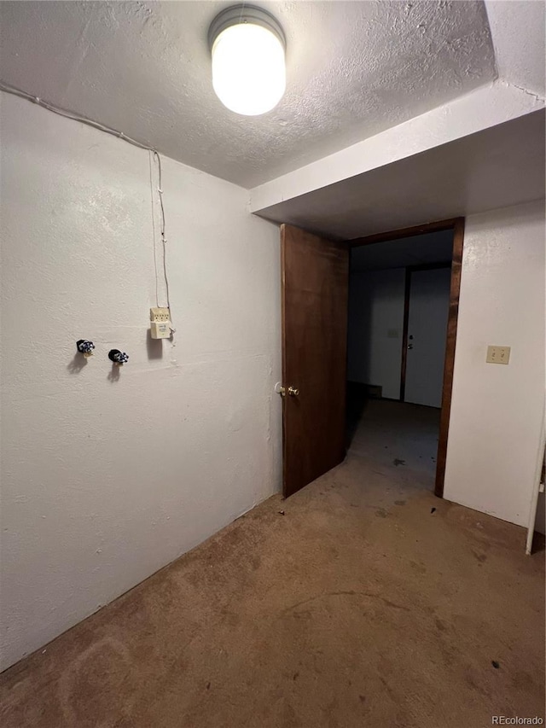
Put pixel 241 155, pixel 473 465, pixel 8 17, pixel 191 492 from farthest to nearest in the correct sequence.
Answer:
1. pixel 473 465
2. pixel 191 492
3. pixel 241 155
4. pixel 8 17

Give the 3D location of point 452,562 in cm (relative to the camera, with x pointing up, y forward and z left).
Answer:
(-107, 159, -97)

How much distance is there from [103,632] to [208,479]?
750mm

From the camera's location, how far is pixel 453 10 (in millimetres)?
744

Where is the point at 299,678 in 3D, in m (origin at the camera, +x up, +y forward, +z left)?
(-1.16, 1.09, -0.10)

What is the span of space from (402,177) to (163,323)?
4.24 ft

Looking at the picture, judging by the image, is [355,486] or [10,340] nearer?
[10,340]

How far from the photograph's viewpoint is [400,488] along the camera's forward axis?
226 cm

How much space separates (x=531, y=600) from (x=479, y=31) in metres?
2.17

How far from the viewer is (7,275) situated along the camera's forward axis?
40.1 inches

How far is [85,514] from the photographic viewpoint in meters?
1.26

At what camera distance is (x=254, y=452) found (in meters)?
2.00

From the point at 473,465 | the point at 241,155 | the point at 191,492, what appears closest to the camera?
the point at 241,155

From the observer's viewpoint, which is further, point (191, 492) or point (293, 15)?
point (191, 492)

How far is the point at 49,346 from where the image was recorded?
44.1 inches

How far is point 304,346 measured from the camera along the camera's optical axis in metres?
2.11

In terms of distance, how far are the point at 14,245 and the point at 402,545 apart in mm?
2312

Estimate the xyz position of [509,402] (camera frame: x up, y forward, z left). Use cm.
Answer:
(-24, 183, -147)

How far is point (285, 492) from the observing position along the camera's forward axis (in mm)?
2121

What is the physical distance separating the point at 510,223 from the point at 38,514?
278 centimetres

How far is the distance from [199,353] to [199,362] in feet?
0.15

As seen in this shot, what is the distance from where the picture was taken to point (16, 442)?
1.08 metres
